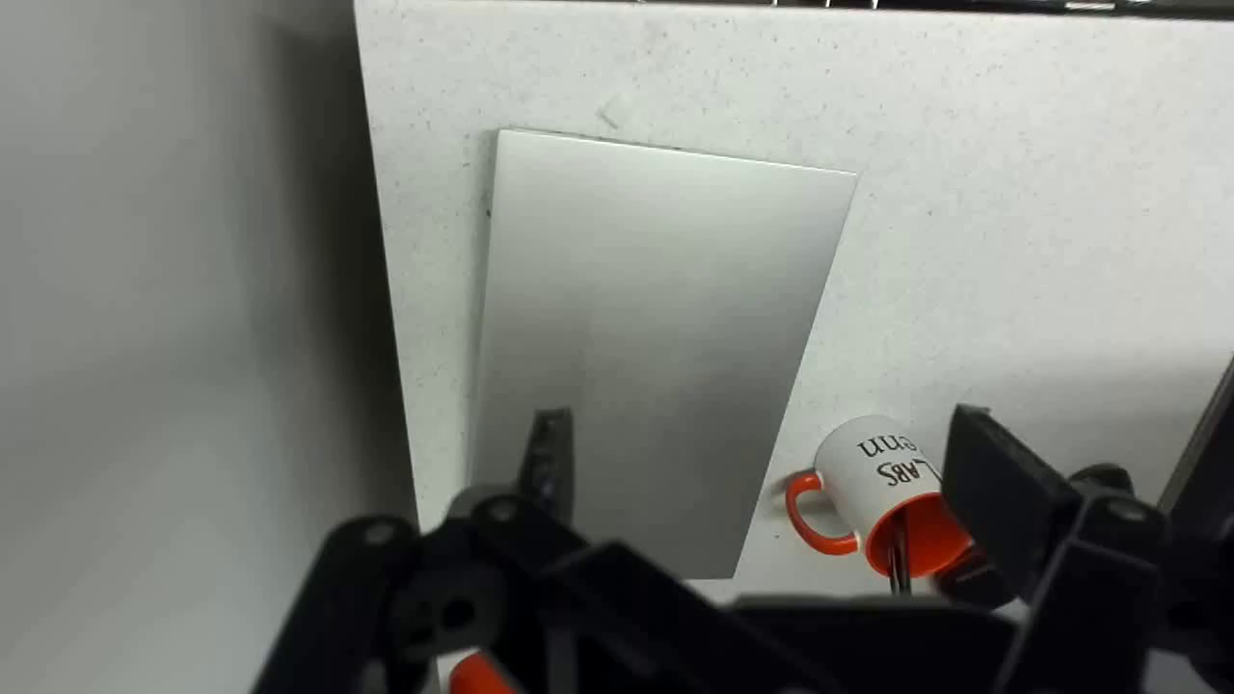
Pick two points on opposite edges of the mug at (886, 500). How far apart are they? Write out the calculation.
True size ≈ 10.6 cm
Opposite edges: (820, 551), (933, 466)
Apparent size = √((933 - 820)² + (551 - 466)²) = 141 px
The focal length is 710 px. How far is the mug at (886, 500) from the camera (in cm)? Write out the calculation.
Distance = focal length × true size / apparent size = 710 × 10.6 / 141 = 53.4 cm
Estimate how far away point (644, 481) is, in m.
0.554
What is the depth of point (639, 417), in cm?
52.6
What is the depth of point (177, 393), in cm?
37.4
